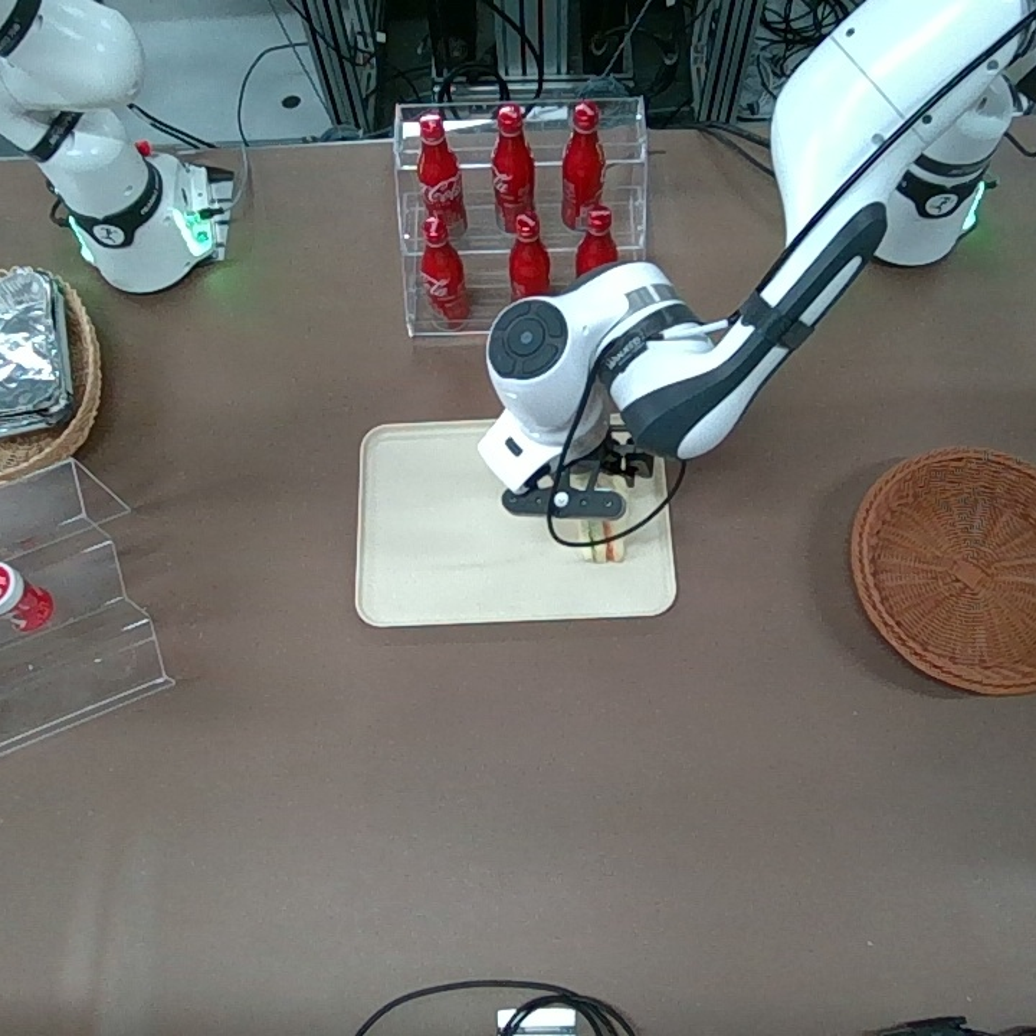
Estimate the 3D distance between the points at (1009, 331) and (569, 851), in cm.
85.1
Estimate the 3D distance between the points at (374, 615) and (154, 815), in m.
0.319
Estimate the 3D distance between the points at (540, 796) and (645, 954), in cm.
18.7
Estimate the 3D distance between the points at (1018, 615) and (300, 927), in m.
0.846
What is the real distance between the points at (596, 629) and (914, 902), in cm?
42.8
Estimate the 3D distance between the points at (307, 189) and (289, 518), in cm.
51.4
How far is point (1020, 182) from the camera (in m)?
1.303
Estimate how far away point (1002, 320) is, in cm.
121.9
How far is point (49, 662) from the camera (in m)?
1.104
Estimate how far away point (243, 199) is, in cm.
135.3
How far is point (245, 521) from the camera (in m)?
1.165
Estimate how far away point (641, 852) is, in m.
0.996
